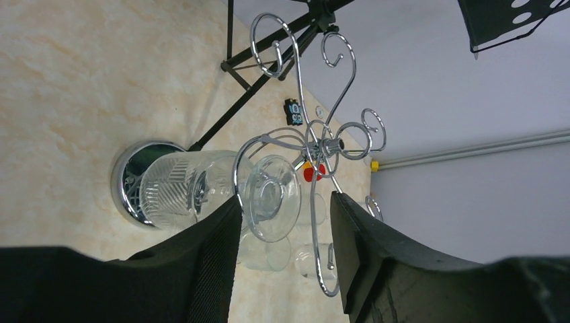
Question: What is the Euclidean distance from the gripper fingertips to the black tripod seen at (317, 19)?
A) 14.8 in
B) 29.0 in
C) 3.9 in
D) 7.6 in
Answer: A

